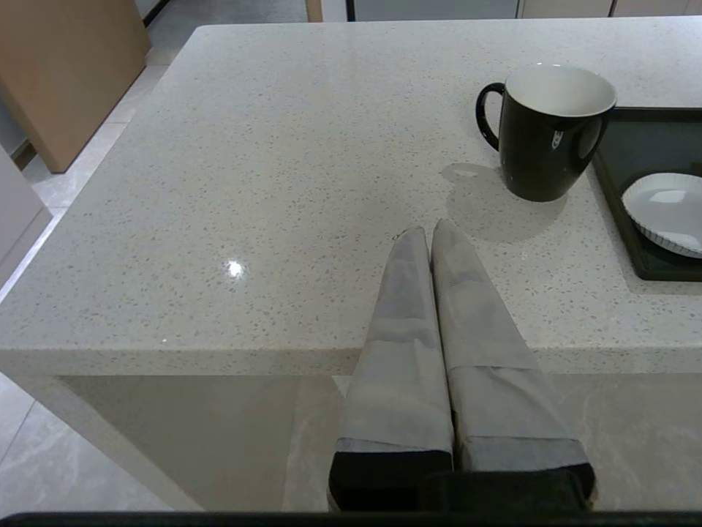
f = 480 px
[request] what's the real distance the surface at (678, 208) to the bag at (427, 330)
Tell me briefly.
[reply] I can't spot any bag.
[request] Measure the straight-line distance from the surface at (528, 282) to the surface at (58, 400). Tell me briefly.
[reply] It comes to 16.1 inches.
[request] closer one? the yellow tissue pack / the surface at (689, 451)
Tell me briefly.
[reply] This photo doesn't show any yellow tissue pack.
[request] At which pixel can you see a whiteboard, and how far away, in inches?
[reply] I'd need a view that shows the whiteboard, and this one doesn't.
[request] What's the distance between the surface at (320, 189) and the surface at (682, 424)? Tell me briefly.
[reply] That's roughly 42.4 inches.
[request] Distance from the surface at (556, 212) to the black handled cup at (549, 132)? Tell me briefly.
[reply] 3.4 inches or so.
